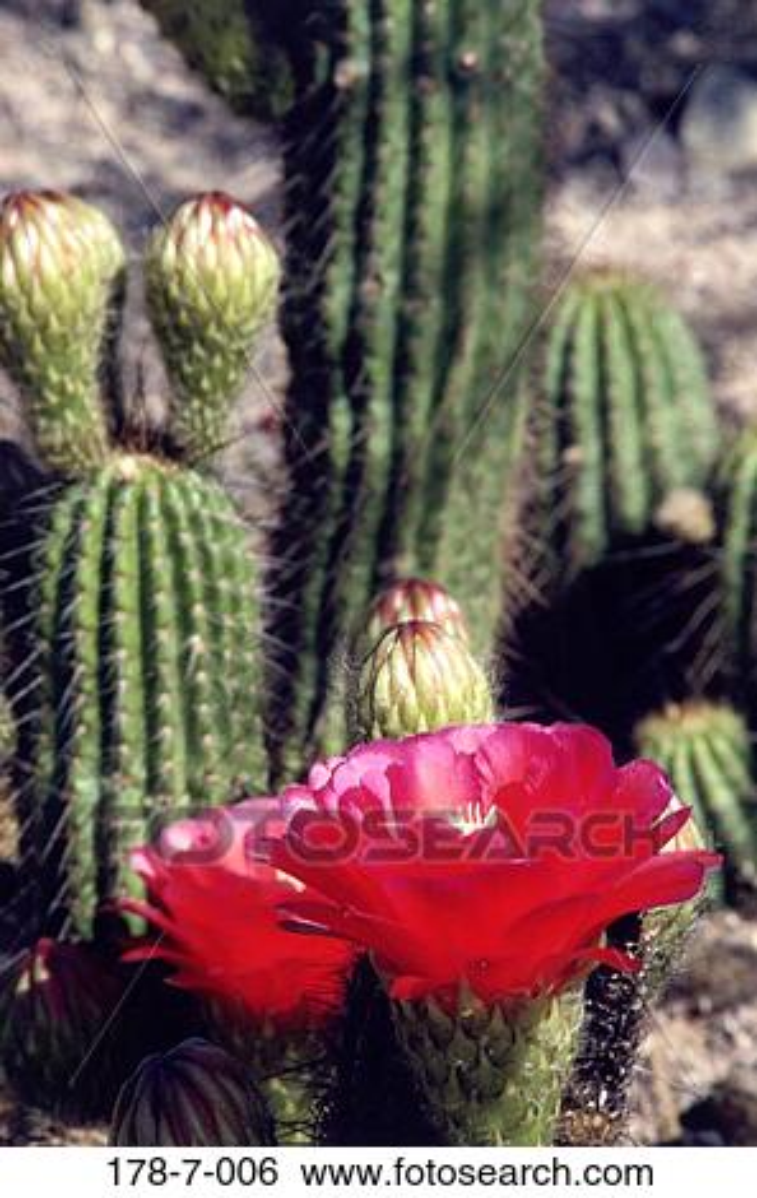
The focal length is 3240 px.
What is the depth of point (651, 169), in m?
1.46
